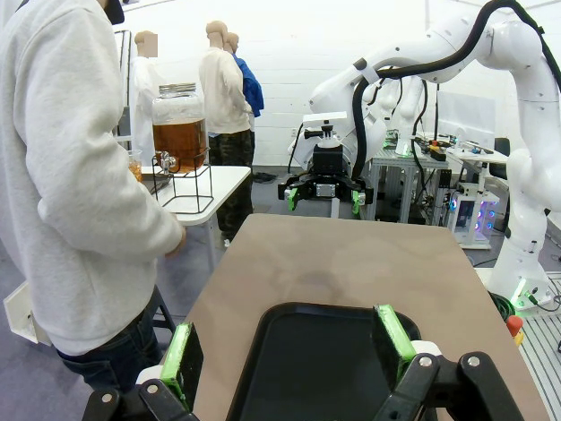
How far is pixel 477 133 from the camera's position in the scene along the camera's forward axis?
200.9 centimetres

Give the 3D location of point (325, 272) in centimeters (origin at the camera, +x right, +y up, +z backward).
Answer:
(9.5, -13.0, -66.5)

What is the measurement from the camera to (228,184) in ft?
3.87

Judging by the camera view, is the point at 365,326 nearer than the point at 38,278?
No

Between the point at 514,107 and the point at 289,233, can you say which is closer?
the point at 289,233

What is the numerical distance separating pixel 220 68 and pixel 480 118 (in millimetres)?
1860

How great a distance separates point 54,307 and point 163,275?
1792mm

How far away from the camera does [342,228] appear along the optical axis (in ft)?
2.83

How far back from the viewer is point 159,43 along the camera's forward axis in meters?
3.60

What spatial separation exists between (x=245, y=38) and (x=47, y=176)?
3.99 metres

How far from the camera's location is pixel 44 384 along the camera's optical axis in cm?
112.9

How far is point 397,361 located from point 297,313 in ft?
1.51

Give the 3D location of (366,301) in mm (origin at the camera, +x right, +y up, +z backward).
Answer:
(161, -170, -577)

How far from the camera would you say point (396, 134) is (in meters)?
2.74

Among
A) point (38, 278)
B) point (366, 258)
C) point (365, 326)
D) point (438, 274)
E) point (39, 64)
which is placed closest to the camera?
point (39, 64)

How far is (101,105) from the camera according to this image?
331 mm

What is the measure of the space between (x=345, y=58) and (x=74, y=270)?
3.99 metres

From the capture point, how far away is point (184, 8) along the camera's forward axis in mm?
3430

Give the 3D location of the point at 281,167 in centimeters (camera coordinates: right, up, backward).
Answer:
(1.7, 57.4, -431.6)

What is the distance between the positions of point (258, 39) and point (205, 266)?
115.80 inches

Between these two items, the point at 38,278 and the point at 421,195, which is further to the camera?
the point at 421,195

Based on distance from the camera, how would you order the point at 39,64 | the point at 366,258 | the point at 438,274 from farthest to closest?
1. the point at 366,258
2. the point at 438,274
3. the point at 39,64

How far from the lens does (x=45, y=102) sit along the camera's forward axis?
0.931 ft
